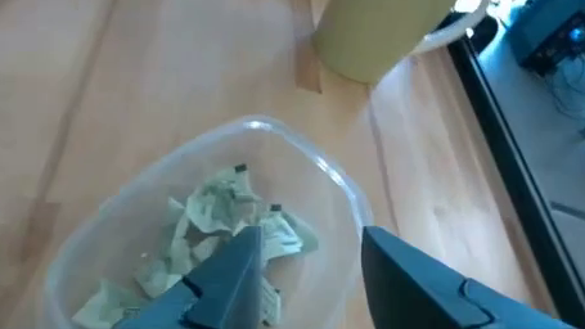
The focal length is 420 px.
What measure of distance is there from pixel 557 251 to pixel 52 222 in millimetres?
345

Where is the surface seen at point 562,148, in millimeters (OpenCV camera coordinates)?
(1603, -94, 2524)

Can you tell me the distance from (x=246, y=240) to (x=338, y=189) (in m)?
0.137

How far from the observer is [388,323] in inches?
3.47

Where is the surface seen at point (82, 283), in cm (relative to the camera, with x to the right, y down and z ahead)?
(-8.3, 4.7, 16.1)

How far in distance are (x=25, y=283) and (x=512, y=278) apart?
30.7 centimetres

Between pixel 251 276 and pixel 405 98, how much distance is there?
341 mm

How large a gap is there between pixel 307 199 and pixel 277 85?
0.335 ft

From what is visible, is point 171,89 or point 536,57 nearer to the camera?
point 171,89

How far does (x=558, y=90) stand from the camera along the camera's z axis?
3.009 metres

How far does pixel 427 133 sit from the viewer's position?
373 millimetres

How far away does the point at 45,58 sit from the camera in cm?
23.9

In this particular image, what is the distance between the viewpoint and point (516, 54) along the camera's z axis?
3.080 meters

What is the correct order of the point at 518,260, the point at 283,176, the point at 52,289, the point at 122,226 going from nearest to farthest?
the point at 52,289 → the point at 122,226 → the point at 283,176 → the point at 518,260

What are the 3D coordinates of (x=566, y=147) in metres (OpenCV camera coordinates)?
(1.651, -0.103, 2.563)

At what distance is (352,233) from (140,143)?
13.8 centimetres

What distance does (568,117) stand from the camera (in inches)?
112.49

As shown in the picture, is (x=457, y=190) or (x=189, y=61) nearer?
(x=189, y=61)

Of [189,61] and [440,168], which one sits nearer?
[189,61]

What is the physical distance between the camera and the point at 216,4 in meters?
0.347

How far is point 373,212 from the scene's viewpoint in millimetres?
283

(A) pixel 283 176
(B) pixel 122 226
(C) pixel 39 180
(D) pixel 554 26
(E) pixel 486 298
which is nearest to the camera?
(E) pixel 486 298

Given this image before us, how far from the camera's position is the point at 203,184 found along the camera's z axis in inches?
8.69
